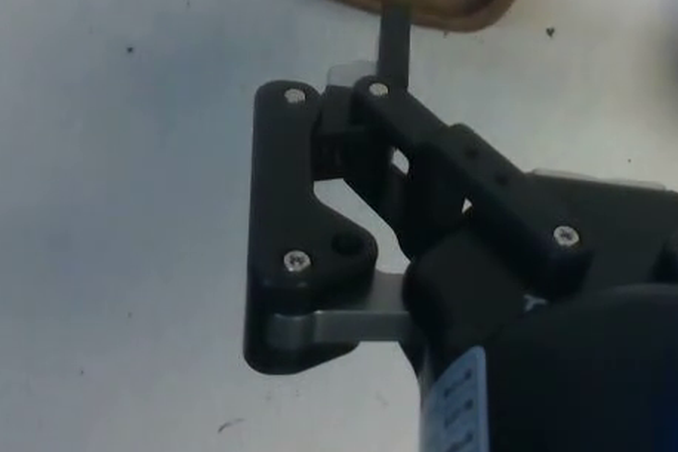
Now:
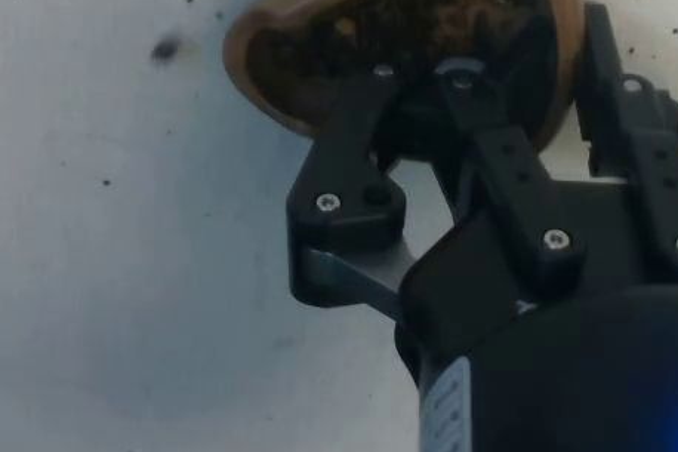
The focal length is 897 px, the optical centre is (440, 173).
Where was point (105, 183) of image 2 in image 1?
[128, 50]
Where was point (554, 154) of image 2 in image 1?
[515, 39]
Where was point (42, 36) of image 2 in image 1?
out of view
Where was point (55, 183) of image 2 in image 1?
[81, 44]
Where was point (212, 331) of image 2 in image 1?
[210, 191]
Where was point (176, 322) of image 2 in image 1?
[179, 181]
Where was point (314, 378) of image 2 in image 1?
hidden
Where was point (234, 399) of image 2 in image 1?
[226, 258]
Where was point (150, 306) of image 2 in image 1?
[156, 165]
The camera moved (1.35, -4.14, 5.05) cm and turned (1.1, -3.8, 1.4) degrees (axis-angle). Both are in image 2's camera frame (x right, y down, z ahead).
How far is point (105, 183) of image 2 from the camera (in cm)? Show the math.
Match in image 1: (128, 50)
Lens distortion: small
Corrected for the turn = (128, 50) rotated by (-1.1, 3.8, -1.4) degrees = (191, 77)
Parallax in y = 77 - 183 = -106 px
Pixels from centre = 77 - 173 = -96 px
Depth = (focal length * move down - pixels from centre * move ahead) / parallax = (897 * (-4.14) - (-96) * 5.05) / (-106) = (-3713.58 - (-484.8)) / (-106) = -3228.78 / (-106) = 30.5 cm
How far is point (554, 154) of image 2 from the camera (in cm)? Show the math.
Match in image 1: (515, 39)
Lens distortion: small
Corrected for the turn = (515, 39) rotated by (-1.1, 3.8, -1.4) degrees = (572, 53)
Parallax in y = 53 - 154 = -101 px
Pixels from centre = 53 - 173 = -120 px
Depth = (focal length * move down - pixels from centre * move ahead) / parallax = (897 * (-4.14) - (-120) * 5.05) / (-101) = (-3713.58 - (-606)) / (-101) = -3107.58 / (-101) = 30.8 cm
